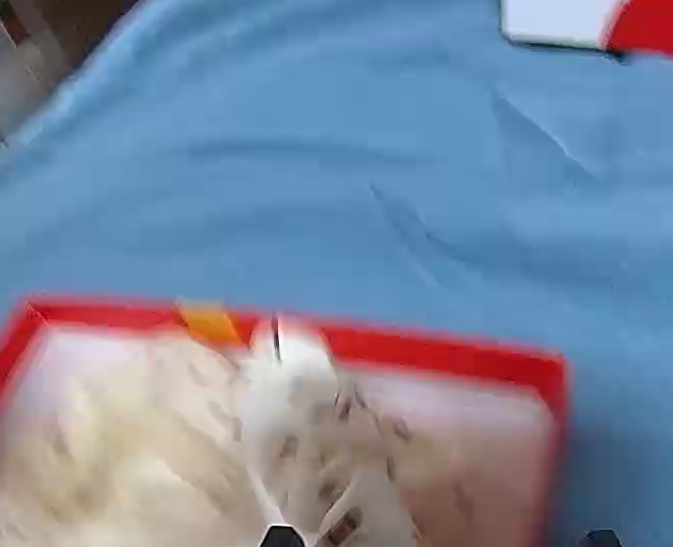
Question: For this image, is the camera closer to the point at [550, 298] or not, when compared with the point at [235, 110]?
A. No
B. Yes
Answer: B.

Question: How much distance lies between the point at [371, 507] and the point at [235, 110], point to point?
A. 8.5 cm
B. 65.9 cm
C. 33.3 cm
D. 16.8 cm
Answer: C.

Question: What's the depth to the point at [633, 139]?
A. 16.2 cm
B. 9.8 cm
C. 26.7 cm
Answer: C.

